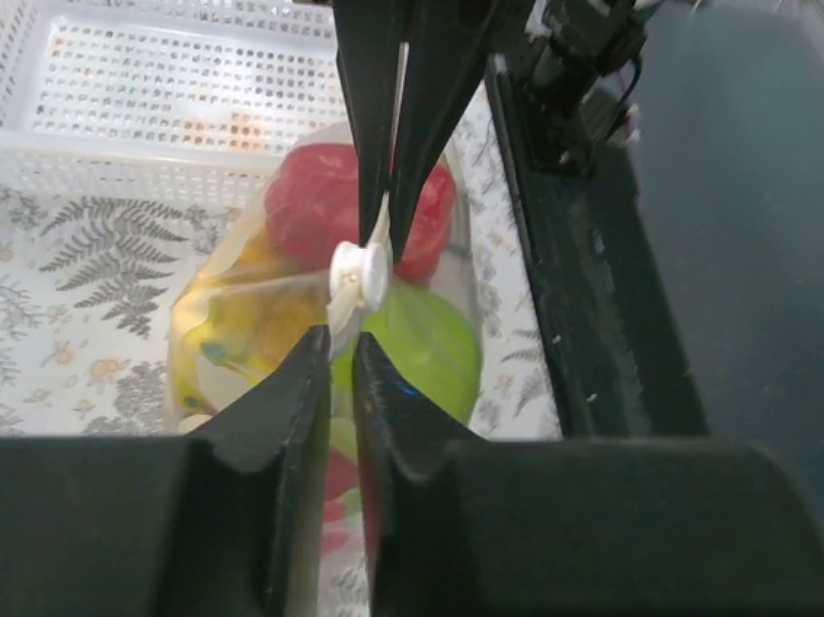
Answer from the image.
**Question:** Image-space vertical direction needed to move the red pepper at (310, 201) onto the green apple at (424, 333): up or down?
**Answer:** Down.

**Question:** Say right or left: where is the green apple at (424, 333) relative to the gripper jaws in the photo?
**Answer:** Right.

**Question:** Hey, the gripper's getting a bit close to the red pepper at (310, 201) — which way should it scoot sideways to line up?
**Answer:** Left.

**Question:** Is advancing the gripper 70 mm too little to take its fingertips up to the green apple at (424, 333)? True or false?
**Answer:** False.

